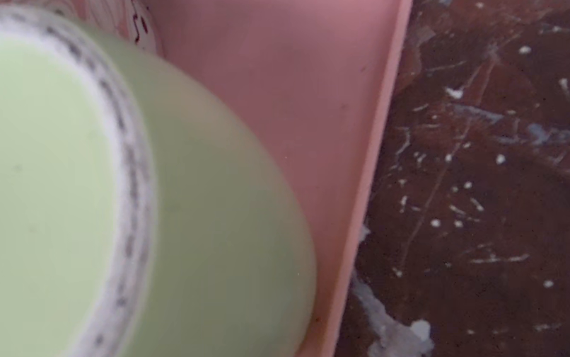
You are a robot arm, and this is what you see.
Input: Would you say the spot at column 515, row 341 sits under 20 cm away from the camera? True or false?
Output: True
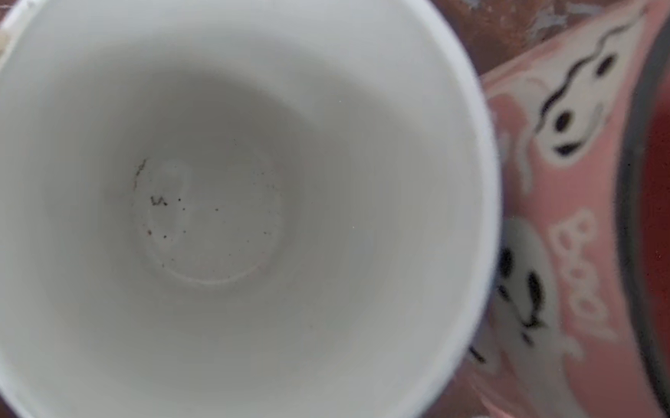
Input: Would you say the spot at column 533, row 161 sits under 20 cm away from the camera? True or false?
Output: True
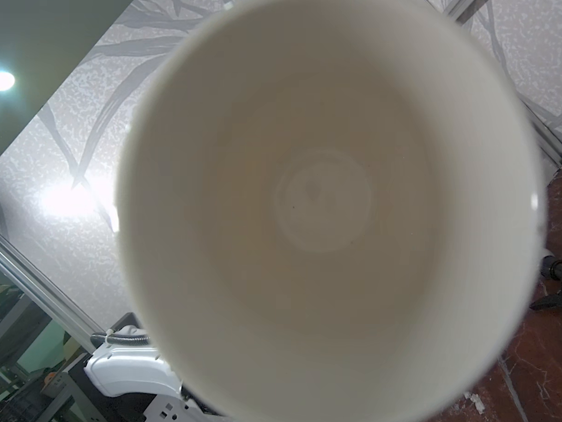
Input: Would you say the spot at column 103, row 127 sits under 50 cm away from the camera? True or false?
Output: False
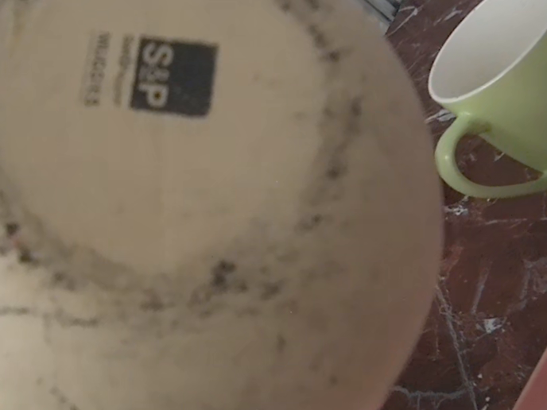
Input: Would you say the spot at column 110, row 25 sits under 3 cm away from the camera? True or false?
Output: False
